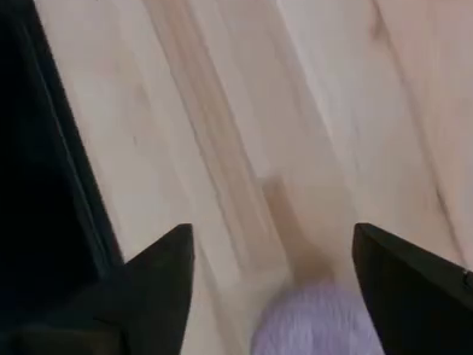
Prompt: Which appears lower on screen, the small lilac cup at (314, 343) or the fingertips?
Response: the small lilac cup at (314, 343)

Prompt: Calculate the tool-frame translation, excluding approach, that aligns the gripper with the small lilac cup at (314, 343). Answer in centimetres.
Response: 1.9 to the right; 7.3 down

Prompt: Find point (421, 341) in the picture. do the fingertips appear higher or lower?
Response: higher

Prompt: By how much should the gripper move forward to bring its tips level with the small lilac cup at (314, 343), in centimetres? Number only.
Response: 3.9

